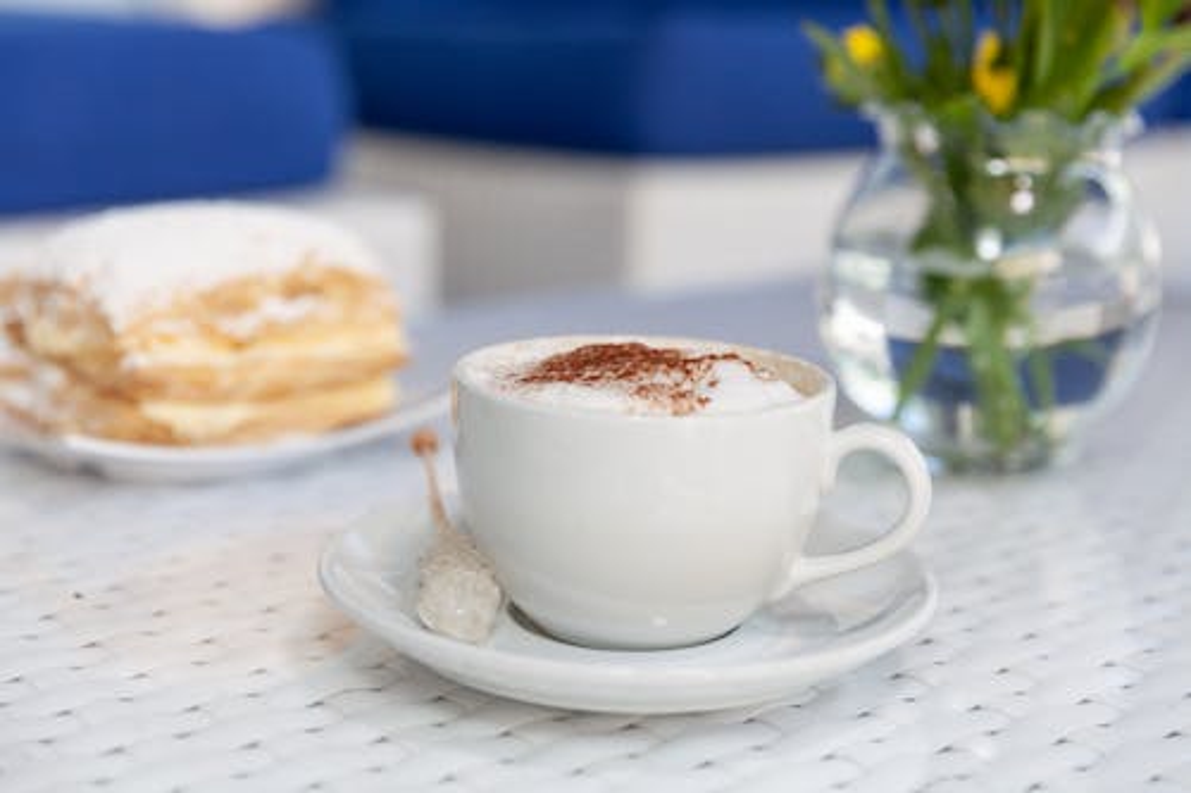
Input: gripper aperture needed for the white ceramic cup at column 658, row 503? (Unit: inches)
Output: 3.0
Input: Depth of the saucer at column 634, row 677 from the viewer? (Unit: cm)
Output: 62.8
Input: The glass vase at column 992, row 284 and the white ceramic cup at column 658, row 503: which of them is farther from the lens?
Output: glass vase
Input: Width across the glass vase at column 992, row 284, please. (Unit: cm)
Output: 12.4
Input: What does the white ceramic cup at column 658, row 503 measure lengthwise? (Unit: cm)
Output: 11.7
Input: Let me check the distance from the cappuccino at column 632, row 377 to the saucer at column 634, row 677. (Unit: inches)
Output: 3.3
